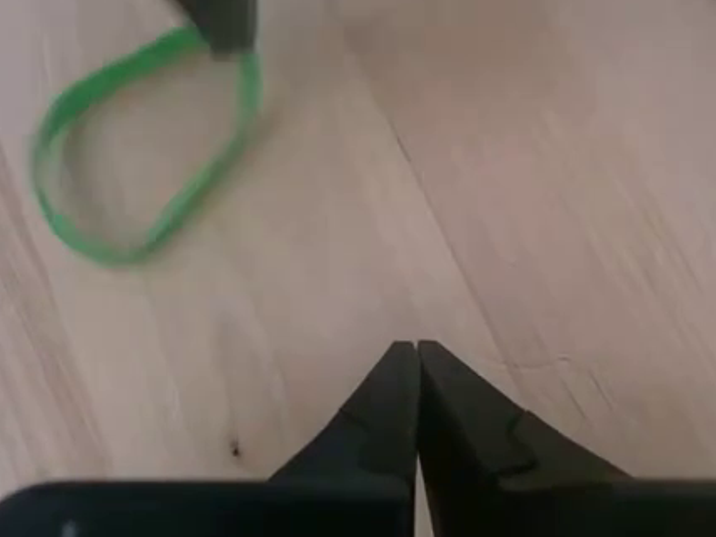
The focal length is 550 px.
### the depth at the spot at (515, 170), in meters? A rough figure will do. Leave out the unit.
0.13

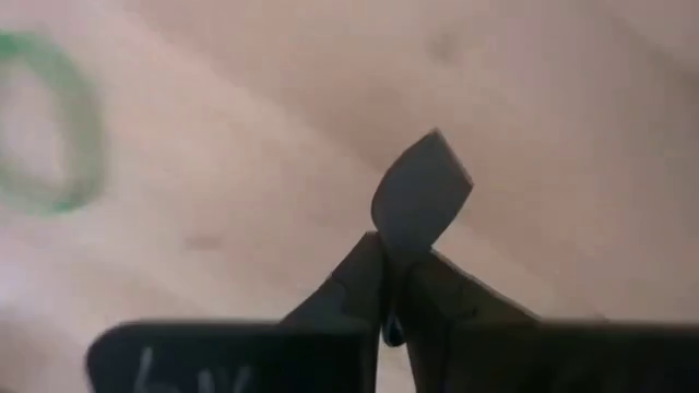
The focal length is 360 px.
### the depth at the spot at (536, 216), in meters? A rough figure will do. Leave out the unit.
0.14

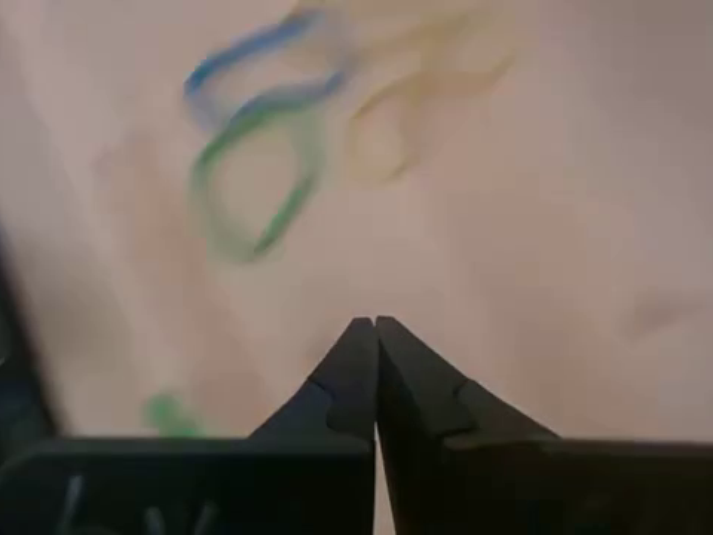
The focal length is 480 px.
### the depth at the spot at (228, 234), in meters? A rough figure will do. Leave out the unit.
0.20

